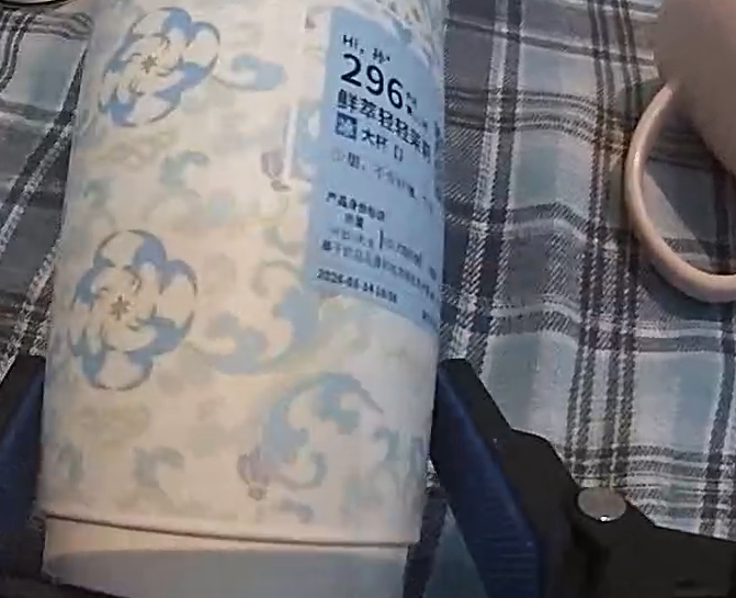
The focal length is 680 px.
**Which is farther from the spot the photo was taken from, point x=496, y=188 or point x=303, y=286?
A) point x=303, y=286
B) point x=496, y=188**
B)

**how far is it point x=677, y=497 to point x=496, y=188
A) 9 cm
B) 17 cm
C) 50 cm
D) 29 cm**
A)

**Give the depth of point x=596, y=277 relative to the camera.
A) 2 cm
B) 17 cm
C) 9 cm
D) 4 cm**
B)

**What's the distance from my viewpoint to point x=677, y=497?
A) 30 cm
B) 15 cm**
B)

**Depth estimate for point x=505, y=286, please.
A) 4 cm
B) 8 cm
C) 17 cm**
C)

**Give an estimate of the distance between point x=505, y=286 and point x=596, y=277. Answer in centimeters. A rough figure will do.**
3 cm.

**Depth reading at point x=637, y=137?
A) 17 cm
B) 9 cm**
A)

